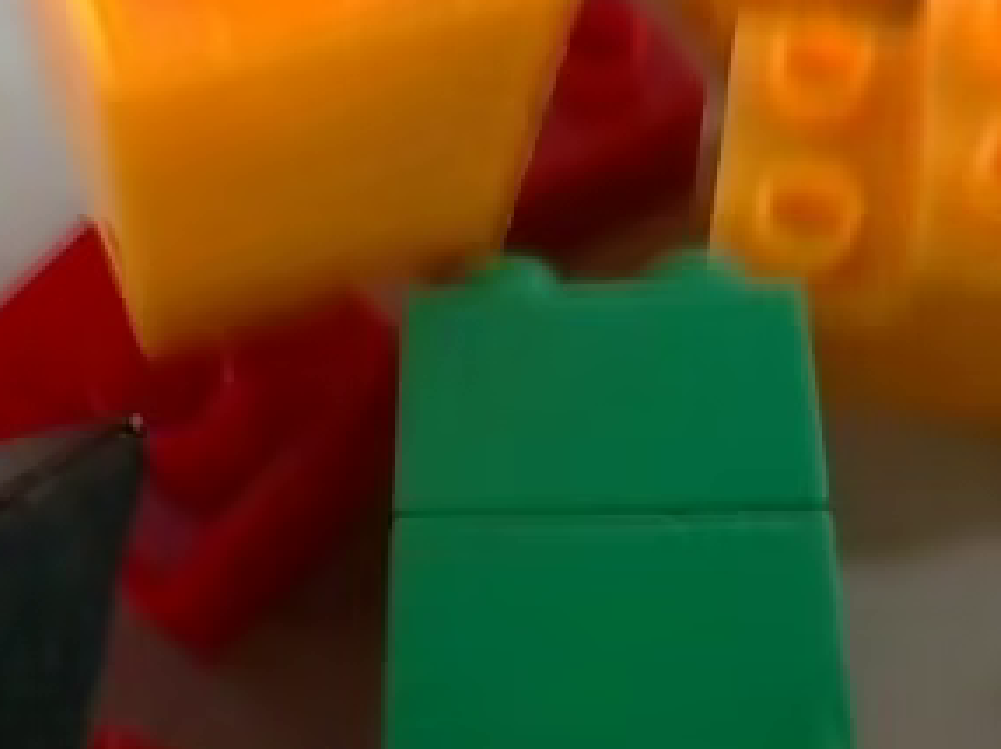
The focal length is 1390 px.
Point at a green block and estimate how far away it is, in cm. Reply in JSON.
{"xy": [649, 397], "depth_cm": 10.3}
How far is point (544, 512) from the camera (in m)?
0.100
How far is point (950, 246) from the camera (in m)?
0.107
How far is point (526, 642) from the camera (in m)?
0.096
